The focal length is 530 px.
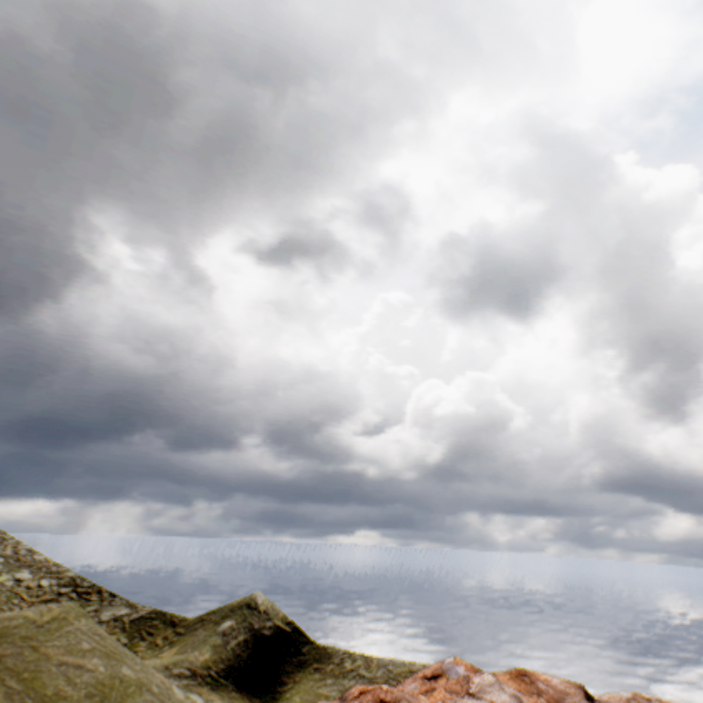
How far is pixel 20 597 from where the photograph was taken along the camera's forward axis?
136 ft

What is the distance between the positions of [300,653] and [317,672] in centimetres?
199

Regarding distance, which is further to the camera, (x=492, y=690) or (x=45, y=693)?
(x=492, y=690)

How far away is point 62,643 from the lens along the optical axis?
18.2m

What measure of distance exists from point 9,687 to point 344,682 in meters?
21.6

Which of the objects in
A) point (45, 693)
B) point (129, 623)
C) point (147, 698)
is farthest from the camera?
point (129, 623)

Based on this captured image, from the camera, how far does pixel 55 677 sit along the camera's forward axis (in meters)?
17.0

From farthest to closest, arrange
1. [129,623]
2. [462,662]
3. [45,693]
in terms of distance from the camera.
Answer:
[129,623] → [462,662] → [45,693]

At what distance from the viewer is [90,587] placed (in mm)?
43956

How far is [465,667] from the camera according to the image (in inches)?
1133

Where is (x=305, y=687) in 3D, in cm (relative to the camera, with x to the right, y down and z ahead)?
(-228, 2007, 3250)

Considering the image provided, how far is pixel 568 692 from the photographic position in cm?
3106

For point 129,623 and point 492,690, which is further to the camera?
point 129,623

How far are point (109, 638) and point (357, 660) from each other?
64.4 feet

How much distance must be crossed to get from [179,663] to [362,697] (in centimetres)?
1326

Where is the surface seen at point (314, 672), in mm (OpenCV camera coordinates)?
(-1854, 19907, 33655)

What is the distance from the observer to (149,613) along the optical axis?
41.2 m

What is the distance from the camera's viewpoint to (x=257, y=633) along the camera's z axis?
3591 centimetres

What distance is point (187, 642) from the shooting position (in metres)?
36.3

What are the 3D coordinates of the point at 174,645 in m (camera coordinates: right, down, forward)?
(-11.00, 19.30, 36.77)

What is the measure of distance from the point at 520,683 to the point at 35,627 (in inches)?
1006

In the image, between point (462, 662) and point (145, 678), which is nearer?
point (145, 678)

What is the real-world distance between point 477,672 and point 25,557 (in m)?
36.9
